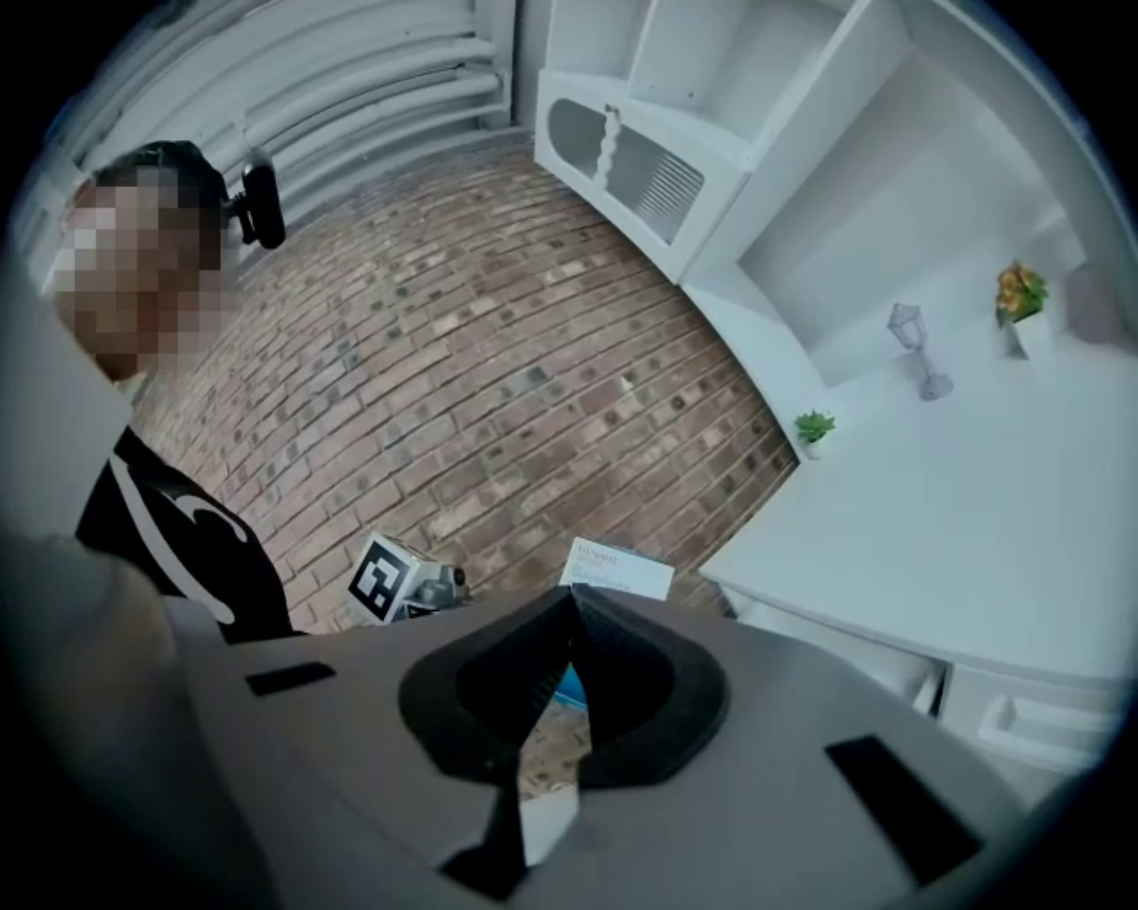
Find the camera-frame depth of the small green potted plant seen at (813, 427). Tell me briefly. Looks like 45.0 centimetres.
